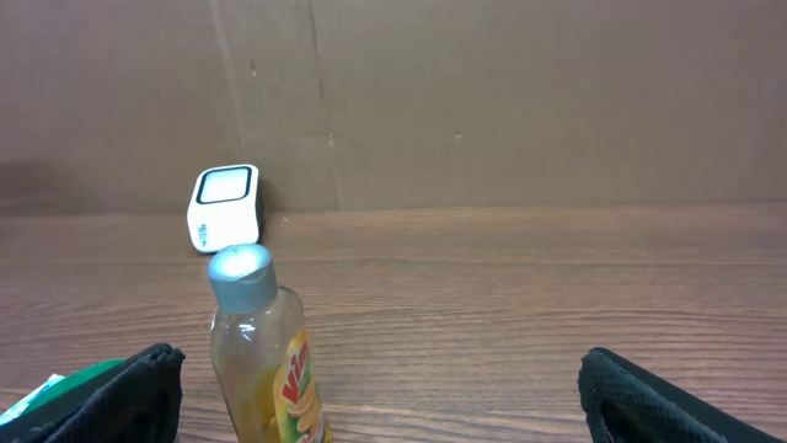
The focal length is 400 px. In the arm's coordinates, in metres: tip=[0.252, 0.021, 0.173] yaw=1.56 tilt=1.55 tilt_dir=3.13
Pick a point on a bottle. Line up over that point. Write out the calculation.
Bottle: at (261, 356)
Spot straight below the gripper: below the image
Gap right in the image ~ -0.071 m
Gap up in the image ~ 0.081 m
Image right, in the arm's axes = (cos(yaw), sin(yaw)) = (cos(1.56), sin(1.56)) = (0.011, 1.000)
Image up, in the arm's axes = (-sin(yaw), cos(yaw)) = (-1.000, 0.011)
Move = gap right * image right + gap up * image up = -0.071 * (0.011, 1.000) + 0.081 * (-1.000, 0.011) = (-0.082, -0.070) m
New position = tip + move = (0.252, 0.021) + (-0.082, -0.070) = (0.170, -0.049) m
Length of the move = sqrt((-0.082)**2 + (-0.070)**2) = 0.108 m
Lined up before moving (within 0.02 m)? 0.108 >= 0.02, so no
